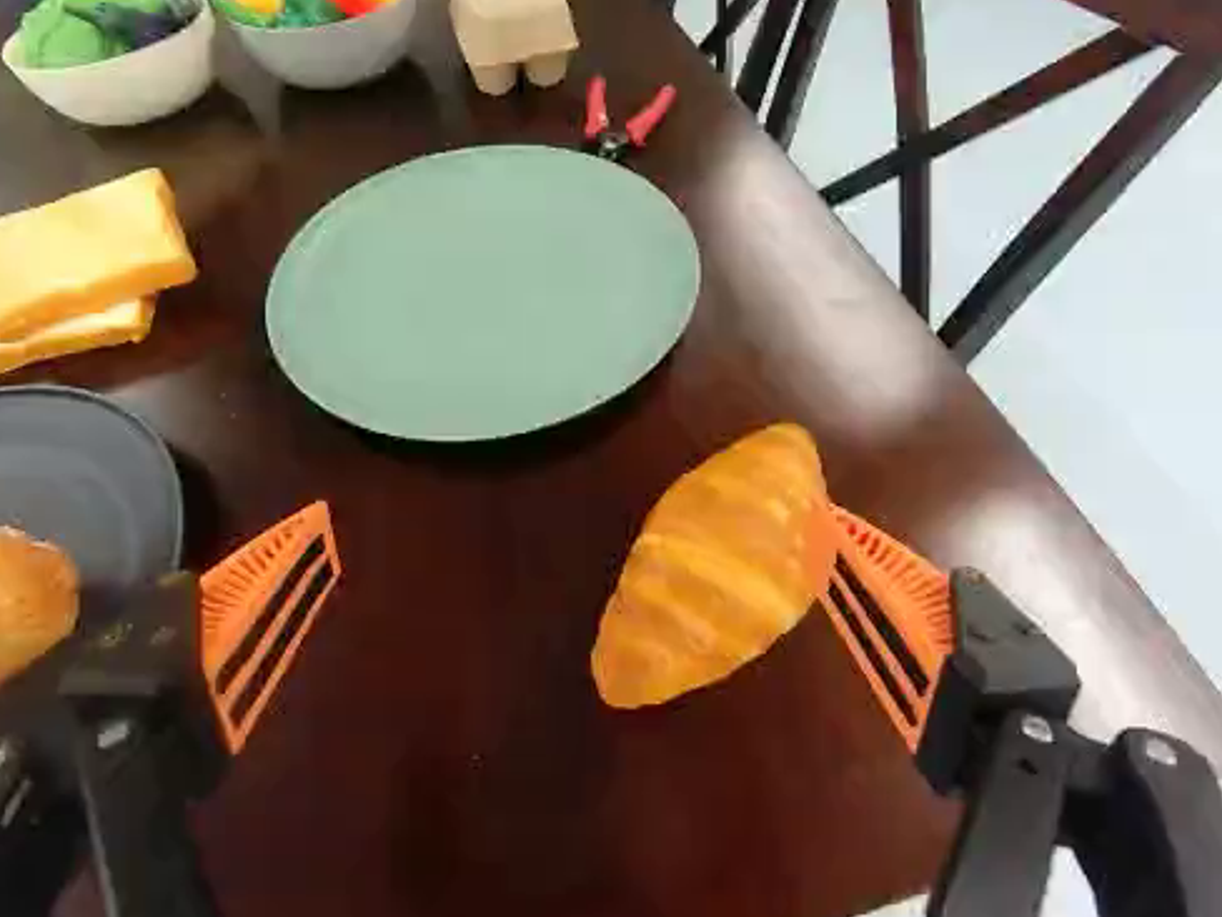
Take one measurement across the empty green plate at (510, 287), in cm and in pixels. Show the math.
Actual size ~ 24.9 cm
Endpoints: (269, 336), (696, 251)
Apparent size = sqrt((696 - 269)**2 + (336 - 251)**2) = 435 px
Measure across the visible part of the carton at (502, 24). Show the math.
Actual size ~ 9.7 cm
Endpoints: (453, 33), (569, 12)
Apparent size = sqrt((569 - 453)**2 + (33 - 12)**2) = 118 px
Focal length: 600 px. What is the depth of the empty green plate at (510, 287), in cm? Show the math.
Depth = focal length * actual size / apparent size = 600 * 24.9 / 435 = 34.3 cm
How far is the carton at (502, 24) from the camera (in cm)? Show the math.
Depth = focal length * actual size / apparent size = 600 * 9.7 / 118 = 49.3 cm
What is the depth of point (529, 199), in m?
0.409
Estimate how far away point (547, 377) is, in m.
0.315
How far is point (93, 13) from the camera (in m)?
0.421
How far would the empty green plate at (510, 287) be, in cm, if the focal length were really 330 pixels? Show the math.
Depth = focal length * actual size / apparent size = 330 * 24.9 / 435 = 18.9 cm
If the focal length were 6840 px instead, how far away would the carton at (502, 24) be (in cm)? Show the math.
Depth = focal length * actual size / apparent size = 6840 * 9.7 / 118 = 562.3 cm
